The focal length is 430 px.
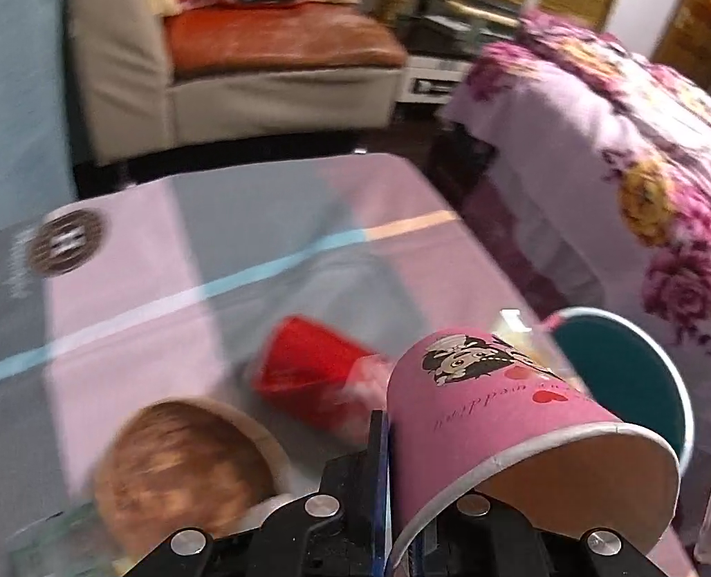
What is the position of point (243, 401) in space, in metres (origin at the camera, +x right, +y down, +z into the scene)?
(-0.075, 0.074, 0.267)

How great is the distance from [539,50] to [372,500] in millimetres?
931

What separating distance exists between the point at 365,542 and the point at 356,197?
0.378 m

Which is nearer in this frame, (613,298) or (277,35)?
(613,298)

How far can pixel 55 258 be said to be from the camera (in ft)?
1.041

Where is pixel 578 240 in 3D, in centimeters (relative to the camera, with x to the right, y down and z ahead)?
(34.5, -8.1, 59.6)

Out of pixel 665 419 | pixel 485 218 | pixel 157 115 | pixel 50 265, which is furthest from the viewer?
pixel 157 115

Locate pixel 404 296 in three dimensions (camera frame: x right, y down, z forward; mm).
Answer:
(40, 6, 345)

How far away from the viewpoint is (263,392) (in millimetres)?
248

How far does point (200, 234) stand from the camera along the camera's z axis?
1.173 ft

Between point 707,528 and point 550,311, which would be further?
point 550,311

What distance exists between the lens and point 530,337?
1.114 feet

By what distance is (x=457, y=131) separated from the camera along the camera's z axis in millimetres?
833

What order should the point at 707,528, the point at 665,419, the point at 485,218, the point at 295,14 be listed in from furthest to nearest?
the point at 295,14 > the point at 485,218 > the point at 665,419 > the point at 707,528

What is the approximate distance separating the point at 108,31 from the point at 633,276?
3.752ft

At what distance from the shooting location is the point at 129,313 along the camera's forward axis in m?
0.296

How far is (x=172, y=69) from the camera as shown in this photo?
0.890 m

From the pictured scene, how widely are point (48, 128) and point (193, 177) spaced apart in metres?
0.584

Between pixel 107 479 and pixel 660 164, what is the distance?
720mm

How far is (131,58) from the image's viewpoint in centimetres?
80.1

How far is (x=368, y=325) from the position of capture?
0.322m

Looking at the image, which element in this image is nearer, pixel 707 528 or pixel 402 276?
pixel 707 528

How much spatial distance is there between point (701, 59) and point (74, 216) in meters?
3.840
